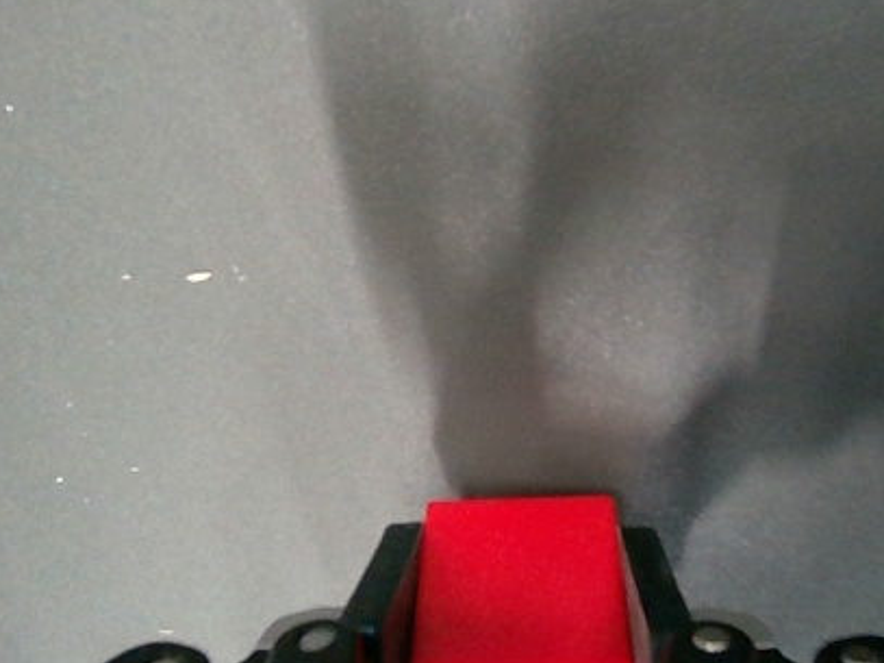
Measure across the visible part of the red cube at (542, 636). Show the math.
Real size ~ 3.3 cm
Edge pixels: (416, 641), (628, 634)
Apparent size = sqrt((628 - 416)**2 + (641 - 634)**2) = 212 px
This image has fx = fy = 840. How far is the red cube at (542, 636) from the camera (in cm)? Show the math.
Depth = focal length * real size / apparent size = 840 * 3.3 / 212 = 13.1 cm
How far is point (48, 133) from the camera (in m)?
0.140
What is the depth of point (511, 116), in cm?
12.5
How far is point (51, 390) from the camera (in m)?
0.171
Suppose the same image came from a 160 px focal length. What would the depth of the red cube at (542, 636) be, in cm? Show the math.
Depth = focal length * real size / apparent size = 160 * 3.3 / 212 = 2.5 cm
